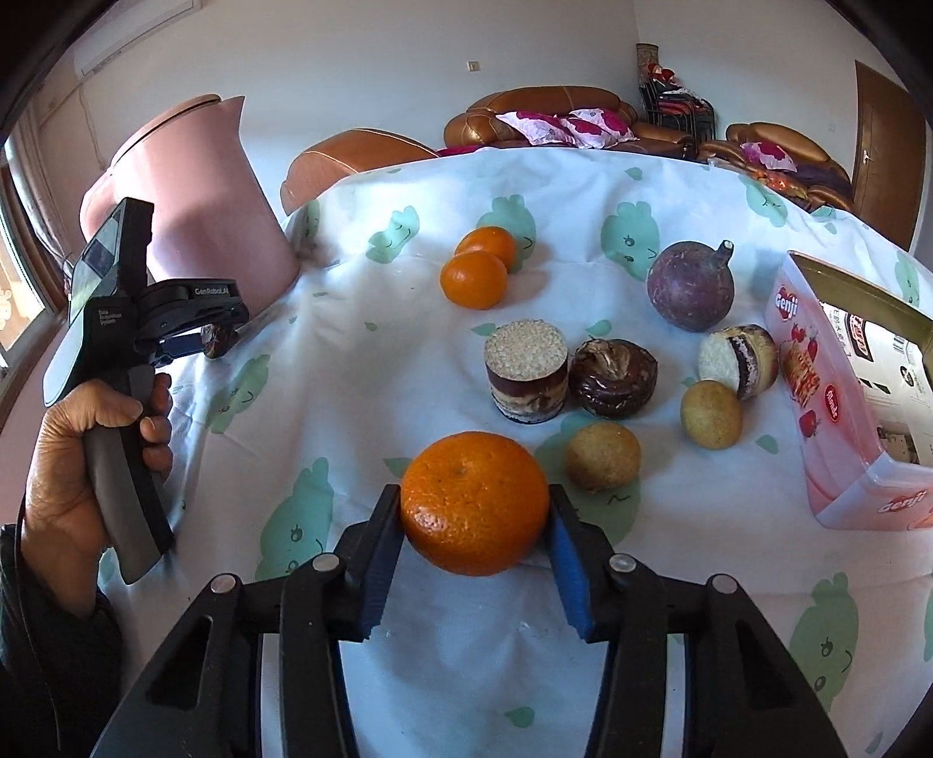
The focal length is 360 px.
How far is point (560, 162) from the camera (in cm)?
22.1
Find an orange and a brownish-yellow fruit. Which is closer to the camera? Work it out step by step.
Orange: at (474, 495), depth ≈ 9.4 cm
Brownish-yellow fruit: at (711, 411), depth ≈ 11.5 cm
Compare the depths: 9.4 < 11.5
Closer to the camera: orange
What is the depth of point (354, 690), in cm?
8.6
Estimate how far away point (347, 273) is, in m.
0.243
